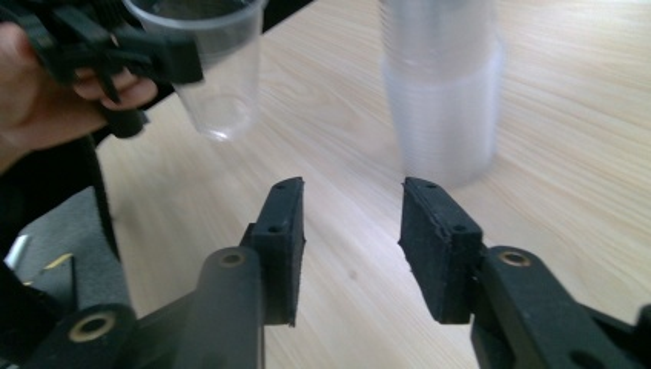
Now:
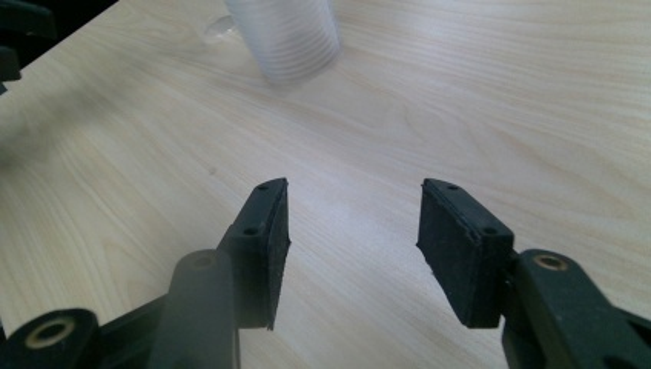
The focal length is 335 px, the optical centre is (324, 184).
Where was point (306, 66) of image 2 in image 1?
[458, 178]
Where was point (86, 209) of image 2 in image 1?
hidden
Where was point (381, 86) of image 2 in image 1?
[544, 221]
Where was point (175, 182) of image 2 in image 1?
[314, 276]
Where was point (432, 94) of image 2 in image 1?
[611, 248]
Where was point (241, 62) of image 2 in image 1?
[379, 147]
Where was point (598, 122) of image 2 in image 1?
out of view
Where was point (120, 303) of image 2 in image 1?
out of view
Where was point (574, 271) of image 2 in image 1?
on the gripper
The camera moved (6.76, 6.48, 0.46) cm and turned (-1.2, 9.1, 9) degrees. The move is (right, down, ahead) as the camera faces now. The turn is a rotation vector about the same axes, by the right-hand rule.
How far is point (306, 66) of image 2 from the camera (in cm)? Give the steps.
Match in image 1: (458, 178)
Lens distortion: small
With the camera's turn undone = (458, 178) rotated by (1.2, -9.1, -9) degrees = (397, 156)
Shift in x = 397 − 306 = 91 px
Pixels from centre = 397 − 324 = 73 px
Depth = (focal length × move right − pixels from centre × move ahead) / shift = (335 × 6.76 − 73 × 0.46) / 91 = (2264.6 − 33.58) / 91 = 2231.02 / 91 = 24.5 cm
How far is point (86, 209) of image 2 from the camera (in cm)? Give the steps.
Match in image 1: hidden, so can't triangulate
Estimated depth ≈ 24.0 cm
